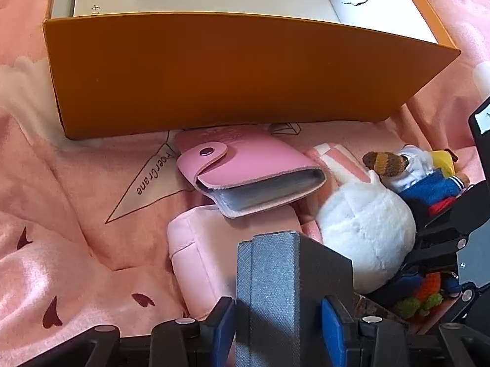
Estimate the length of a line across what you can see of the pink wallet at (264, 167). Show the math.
Real size: about 8.4 cm
Edge pixels: (184, 176), (315, 163)
Apparent size = sqrt((315 - 184)^2 + (176 - 163)^2) = 132 px
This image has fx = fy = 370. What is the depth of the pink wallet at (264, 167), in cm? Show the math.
Depth = focal length * real size / apparent size = 370 * 8.4 / 132 = 23.5 cm
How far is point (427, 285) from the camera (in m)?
0.239
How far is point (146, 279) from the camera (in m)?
0.202
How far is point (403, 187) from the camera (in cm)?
26.4
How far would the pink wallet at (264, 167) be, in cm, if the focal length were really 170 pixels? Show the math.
Depth = focal length * real size / apparent size = 170 * 8.4 / 132 = 10.8 cm
